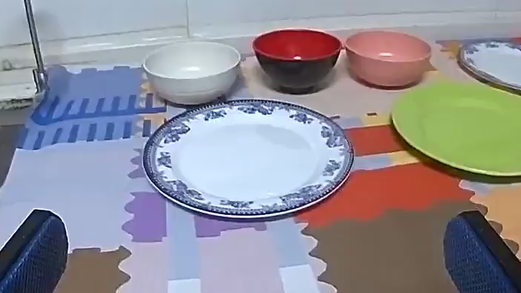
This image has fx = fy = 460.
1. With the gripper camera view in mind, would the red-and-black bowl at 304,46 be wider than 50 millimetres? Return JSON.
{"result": true}
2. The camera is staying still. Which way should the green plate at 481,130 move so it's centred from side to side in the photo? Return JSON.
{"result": "left"}
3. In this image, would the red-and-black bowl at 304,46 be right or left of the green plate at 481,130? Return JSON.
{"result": "left"}
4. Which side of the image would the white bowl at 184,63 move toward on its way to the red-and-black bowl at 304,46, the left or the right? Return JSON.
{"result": "right"}
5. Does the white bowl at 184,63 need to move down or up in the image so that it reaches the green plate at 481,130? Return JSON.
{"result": "down"}
